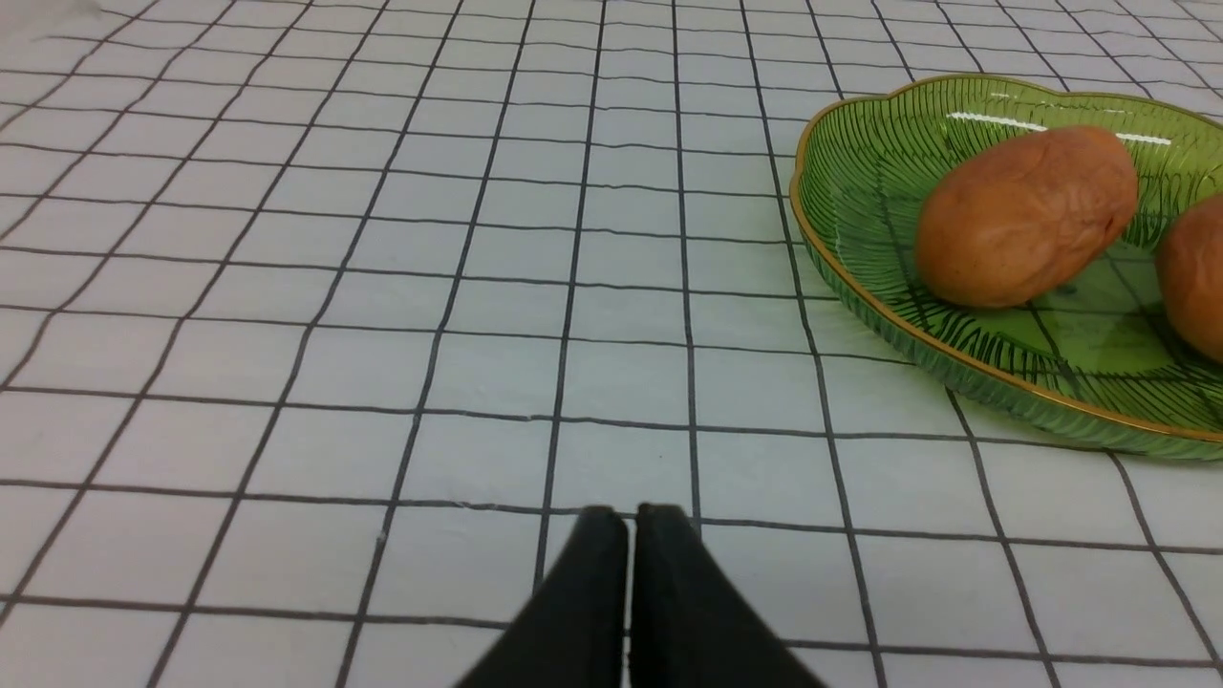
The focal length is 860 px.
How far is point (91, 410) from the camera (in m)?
0.287
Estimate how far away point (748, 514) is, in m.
0.273
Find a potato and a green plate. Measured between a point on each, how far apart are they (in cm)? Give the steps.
Potato: at (1029, 208), depth ≈ 31.5 cm
Green plate: at (1076, 361), depth ≈ 33.5 cm
Gap across the image ≈ 6.2 cm
Depth gap = 33.5 − 31.5 = 2.0 cm
Total distance = √(gap across the image² + depth gap²) = √(6.2² + 2.0²) = 6.5 cm
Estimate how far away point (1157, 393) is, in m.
0.325
